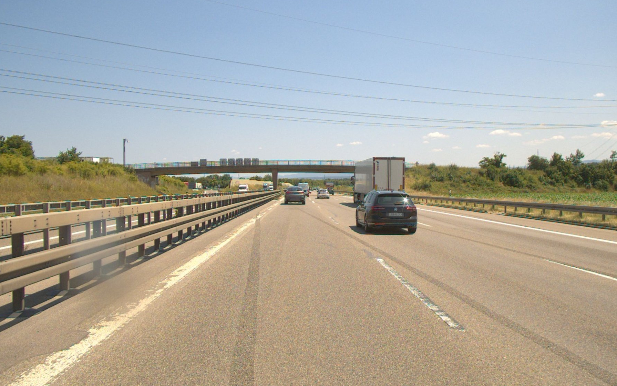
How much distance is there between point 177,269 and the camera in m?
10.3

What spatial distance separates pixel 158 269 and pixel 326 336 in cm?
536

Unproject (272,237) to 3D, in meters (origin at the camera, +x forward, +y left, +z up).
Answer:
(17.13, 1.12, -1.29)

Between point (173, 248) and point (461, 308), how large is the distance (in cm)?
867

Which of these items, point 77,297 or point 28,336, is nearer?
point 28,336

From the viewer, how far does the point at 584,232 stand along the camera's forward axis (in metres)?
19.7

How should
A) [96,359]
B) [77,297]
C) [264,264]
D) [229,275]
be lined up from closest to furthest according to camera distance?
[96,359]
[77,297]
[229,275]
[264,264]

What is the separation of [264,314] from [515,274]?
534 cm

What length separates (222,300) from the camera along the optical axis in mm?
7525

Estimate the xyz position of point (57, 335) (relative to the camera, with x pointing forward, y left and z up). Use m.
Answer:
(5.73, 2.57, -1.39)

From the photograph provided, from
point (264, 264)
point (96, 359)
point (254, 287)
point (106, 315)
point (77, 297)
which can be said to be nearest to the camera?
point (96, 359)

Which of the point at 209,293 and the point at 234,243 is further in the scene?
the point at 234,243

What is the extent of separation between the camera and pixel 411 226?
694 inches

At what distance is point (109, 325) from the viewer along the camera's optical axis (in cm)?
616

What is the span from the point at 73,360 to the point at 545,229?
64.9ft

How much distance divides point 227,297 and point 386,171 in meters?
37.5

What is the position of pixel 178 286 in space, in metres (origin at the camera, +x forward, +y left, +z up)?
(8.61, 2.00, -1.37)

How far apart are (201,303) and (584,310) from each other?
4.94 m

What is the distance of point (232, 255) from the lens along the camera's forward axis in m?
12.5

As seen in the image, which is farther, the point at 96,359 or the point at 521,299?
the point at 521,299

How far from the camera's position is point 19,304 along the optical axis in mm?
7280

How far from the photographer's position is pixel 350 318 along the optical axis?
6.50 metres

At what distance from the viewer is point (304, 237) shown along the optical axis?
17.2 metres
